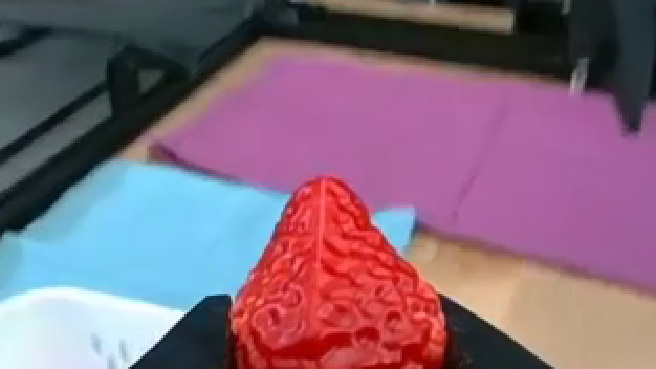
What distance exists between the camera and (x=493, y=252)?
41.5 cm

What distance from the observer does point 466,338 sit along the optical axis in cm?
8.8

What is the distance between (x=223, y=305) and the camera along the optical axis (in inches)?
3.88

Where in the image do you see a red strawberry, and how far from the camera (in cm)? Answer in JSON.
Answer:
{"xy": [336, 313], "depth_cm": 8.5}

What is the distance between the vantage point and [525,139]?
53.4 cm

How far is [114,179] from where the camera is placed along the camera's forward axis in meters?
0.459

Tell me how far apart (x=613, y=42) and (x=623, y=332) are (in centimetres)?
15.9

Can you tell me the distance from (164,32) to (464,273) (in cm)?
295.6

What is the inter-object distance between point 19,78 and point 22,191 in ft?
8.419

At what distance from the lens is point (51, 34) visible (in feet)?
10.293

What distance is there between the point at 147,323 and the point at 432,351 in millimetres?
164

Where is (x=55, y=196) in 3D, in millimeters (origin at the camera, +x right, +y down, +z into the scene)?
(-181, 8, 435)

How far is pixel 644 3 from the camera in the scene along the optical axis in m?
0.269

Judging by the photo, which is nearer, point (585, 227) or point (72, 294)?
point (72, 294)

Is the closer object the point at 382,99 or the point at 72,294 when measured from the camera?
the point at 72,294

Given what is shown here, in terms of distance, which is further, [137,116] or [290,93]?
[290,93]

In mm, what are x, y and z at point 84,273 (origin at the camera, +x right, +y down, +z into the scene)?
(-139, 51, 373)

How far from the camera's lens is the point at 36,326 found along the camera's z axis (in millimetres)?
232
